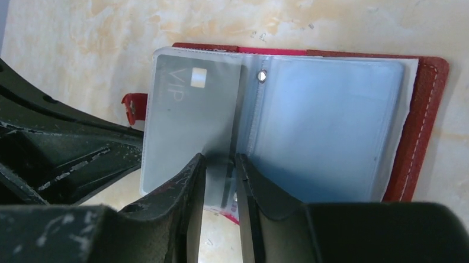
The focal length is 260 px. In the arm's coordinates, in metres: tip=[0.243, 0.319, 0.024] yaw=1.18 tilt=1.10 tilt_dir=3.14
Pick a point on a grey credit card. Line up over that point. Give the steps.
Grey credit card: at (194, 106)
Going straight down, the gripper lands at: (221, 158)
Gap right in the image ~ -0.011 m
Gap up in the image ~ 0.030 m
Image right, in the arm's axes = (cos(yaw), sin(yaw)) = (cos(1.18), sin(1.18)) = (0.381, 0.925)
Image up, in the arm's axes = (-sin(yaw), cos(yaw)) = (-0.925, 0.381)
Move = gap right * image right + gap up * image up = -0.011 * (0.381, 0.925) + 0.030 * (-0.925, 0.381) = (-0.032, 0.001) m
Target = tip + move = (0.243, 0.319) + (-0.032, 0.001) = (0.211, 0.320) m
Length of the move = sqrt((-0.032)**2 + 0.001**2) = 0.032 m
Lined up before the move (within 0.02 m)? 0.032 >= 0.02, so no
